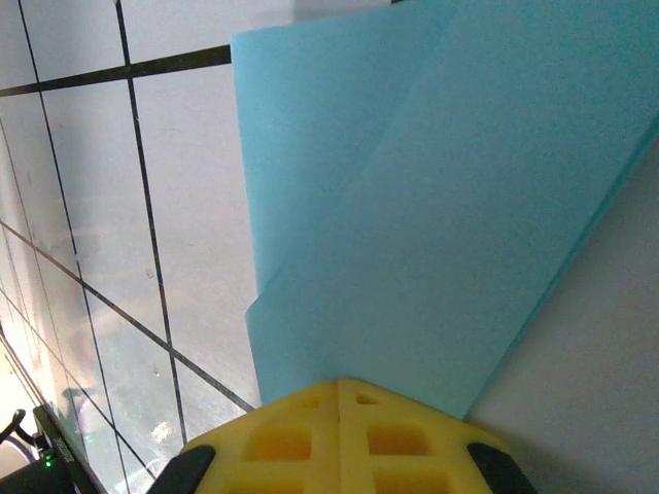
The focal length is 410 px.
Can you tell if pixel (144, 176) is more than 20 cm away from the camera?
No.

